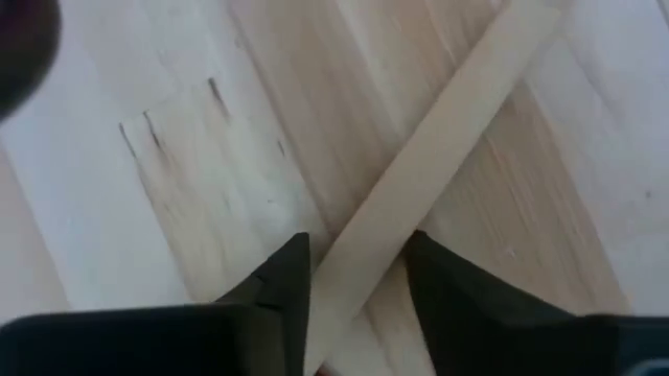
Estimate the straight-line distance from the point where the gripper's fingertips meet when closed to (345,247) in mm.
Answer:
18

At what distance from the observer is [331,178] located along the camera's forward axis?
0.299 ft

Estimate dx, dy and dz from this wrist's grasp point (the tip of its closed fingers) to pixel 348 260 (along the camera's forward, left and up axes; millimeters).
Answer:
(-16, 7, 0)

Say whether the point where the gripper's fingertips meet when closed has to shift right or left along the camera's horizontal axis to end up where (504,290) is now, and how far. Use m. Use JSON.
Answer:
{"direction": "right", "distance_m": 0.024}

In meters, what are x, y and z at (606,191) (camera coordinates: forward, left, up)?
(0.087, -0.070, 0.000)

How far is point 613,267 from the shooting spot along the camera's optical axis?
0.291 feet

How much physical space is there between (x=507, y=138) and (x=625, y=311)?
2.23 inches

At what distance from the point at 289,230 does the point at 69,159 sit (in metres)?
0.07

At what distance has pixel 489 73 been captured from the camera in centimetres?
8.7

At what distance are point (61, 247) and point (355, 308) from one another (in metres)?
0.09

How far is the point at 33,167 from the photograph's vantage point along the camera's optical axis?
0.316 ft

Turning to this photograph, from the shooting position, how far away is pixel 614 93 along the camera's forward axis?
8.5 cm

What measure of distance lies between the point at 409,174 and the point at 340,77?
0.103 ft

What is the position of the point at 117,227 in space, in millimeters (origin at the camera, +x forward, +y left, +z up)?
(96, 63, -10)

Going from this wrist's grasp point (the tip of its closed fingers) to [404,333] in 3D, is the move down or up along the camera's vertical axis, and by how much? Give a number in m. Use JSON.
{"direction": "down", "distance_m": 0.021}

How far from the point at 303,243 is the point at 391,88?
0.05 m

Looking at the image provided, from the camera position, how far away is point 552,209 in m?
0.09

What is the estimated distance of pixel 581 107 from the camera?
3.38 inches

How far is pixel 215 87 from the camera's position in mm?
91

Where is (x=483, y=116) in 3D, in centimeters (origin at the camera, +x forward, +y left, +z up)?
(8.8, -3.8, 2.0)

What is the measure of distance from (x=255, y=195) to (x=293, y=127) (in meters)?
0.02

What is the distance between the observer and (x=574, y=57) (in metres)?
0.09
